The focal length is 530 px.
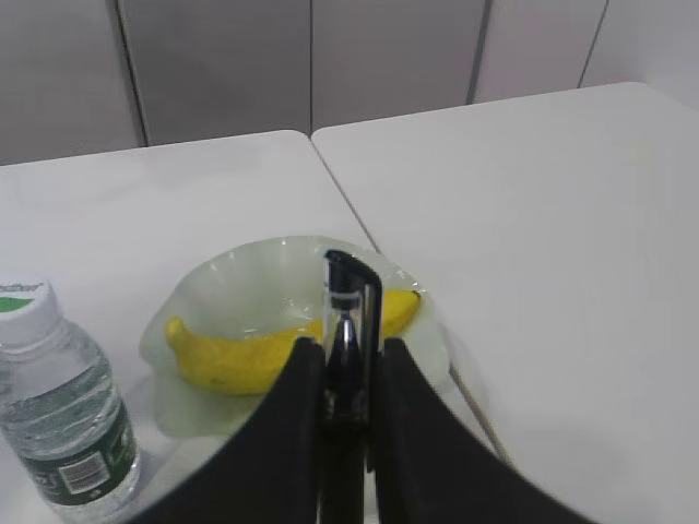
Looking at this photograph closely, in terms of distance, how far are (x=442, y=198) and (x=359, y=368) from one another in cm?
54.9

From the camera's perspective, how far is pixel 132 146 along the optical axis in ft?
4.01

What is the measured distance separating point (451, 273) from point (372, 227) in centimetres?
10.5

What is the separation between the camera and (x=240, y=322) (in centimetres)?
46.0

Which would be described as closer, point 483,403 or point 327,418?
point 327,418

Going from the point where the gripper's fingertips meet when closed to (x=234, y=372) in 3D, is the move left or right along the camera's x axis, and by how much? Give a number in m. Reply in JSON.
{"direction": "left", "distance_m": 0.084}

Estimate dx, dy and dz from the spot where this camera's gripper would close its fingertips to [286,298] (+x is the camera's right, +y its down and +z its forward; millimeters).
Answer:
(-57, 26, 358)

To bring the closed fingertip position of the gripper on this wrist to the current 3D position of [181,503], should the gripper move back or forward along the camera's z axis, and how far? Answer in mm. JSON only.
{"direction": "back", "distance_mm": 58}

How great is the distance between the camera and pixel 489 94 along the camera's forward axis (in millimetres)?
1394

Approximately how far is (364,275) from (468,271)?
44.9cm

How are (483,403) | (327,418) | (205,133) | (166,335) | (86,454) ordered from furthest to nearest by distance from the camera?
(205,133) > (483,403) > (166,335) > (86,454) > (327,418)

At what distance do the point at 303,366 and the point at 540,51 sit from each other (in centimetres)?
123.6

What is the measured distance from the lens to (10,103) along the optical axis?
107.9cm

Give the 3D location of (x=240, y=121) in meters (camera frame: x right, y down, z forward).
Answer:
(-0.272, -0.293, 1.313)

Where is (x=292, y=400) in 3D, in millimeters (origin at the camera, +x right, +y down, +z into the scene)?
(-10, 26, 89)

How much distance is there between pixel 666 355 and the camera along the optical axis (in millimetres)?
471

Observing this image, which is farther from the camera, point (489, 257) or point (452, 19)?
point (452, 19)

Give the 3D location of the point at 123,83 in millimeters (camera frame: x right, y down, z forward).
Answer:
(-478, -331, 1131)

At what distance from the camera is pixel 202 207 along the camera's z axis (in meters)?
0.60

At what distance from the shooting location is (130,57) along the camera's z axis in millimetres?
1118

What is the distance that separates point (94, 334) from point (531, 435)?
364 mm

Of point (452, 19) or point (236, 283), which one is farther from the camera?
point (452, 19)

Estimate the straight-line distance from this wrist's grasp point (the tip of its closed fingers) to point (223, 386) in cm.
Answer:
29.4

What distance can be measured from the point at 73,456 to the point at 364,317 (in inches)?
10.18

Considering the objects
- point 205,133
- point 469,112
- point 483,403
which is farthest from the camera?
point 205,133

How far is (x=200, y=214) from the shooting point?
594 mm

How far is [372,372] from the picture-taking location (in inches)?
4.10
